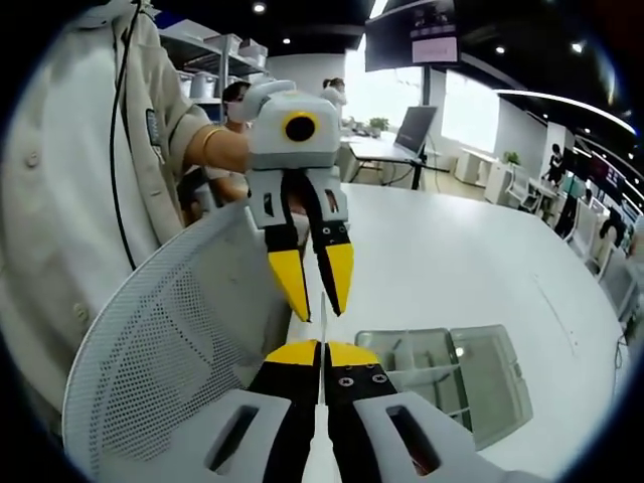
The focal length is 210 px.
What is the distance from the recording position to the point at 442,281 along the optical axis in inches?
13.42

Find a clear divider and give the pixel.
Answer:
(322, 316)

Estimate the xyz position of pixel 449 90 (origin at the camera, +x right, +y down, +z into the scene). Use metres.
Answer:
(2.830, -3.484, 3.154)

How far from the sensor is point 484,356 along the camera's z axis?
18.4 cm

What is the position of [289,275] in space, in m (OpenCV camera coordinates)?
(-0.022, 0.019, 0.138)

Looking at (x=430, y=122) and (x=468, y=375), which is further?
(x=430, y=122)

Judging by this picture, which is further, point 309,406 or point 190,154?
point 190,154

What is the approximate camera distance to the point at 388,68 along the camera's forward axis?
696 mm

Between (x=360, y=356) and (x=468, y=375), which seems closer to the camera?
(x=360, y=356)

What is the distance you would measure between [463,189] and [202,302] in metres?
4.230

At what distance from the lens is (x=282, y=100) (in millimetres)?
128

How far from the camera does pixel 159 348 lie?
0.440 feet

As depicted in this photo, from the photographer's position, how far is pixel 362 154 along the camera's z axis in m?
0.756

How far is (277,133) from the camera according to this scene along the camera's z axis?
142mm

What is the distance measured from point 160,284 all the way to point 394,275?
34.3 centimetres

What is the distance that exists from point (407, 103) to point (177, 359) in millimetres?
4885

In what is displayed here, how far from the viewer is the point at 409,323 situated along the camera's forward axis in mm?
271

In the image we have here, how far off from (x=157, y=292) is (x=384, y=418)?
0.651 feet
